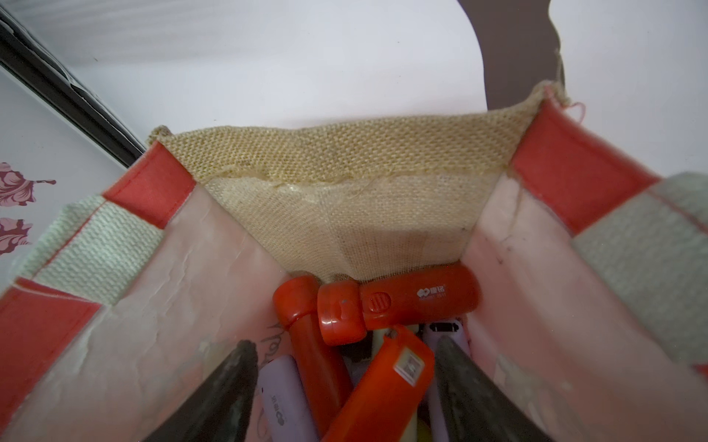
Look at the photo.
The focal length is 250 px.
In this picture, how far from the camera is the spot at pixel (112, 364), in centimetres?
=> Approx. 12.5 cm.
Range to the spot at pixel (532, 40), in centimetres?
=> Approx. 17.9 cm.
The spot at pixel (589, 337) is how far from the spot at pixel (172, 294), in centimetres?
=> Approx. 20.4 cm.
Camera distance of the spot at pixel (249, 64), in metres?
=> Approx. 0.260 m.
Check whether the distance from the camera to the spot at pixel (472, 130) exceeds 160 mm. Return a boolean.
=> False
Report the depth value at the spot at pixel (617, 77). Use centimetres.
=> Approx. 18.0 cm.
